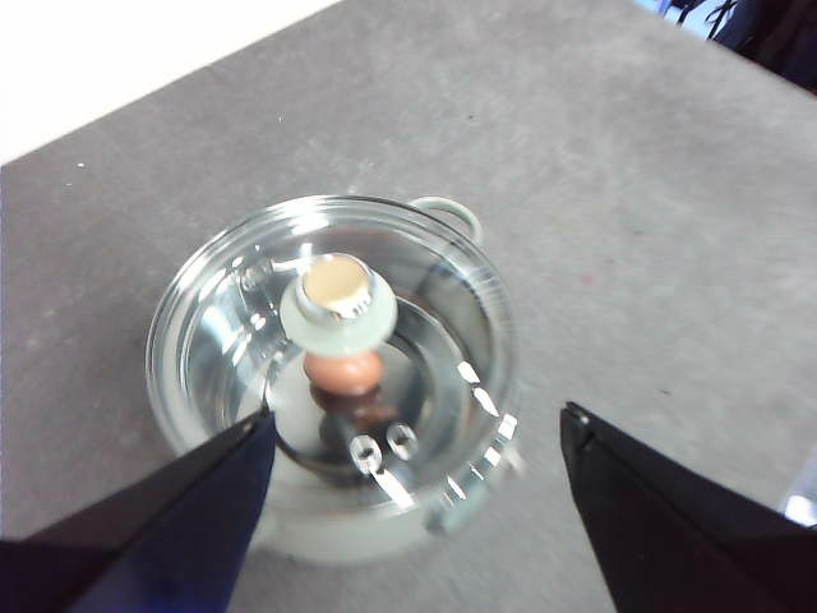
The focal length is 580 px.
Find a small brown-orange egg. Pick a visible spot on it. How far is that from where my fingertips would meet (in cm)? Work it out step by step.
Where the fingertips would meet: at (417, 424), depth ≈ 13.3 cm
Small brown-orange egg: at (350, 376), depth ≈ 41.5 cm
Ahead = object depth - fingertip depth = 41.5 - 13.3 = 28.2 cm
Right of the fingertips ≈ -4.8 cm
Down from the fingertips ≈ 2.3 cm
Straight-line distance = √(ahead² + right² + down²) = √(28.2² + (-4.8)² + 2.3²) = 28.7 cm
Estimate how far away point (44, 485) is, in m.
0.46
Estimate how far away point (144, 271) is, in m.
0.57
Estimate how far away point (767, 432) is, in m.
0.51
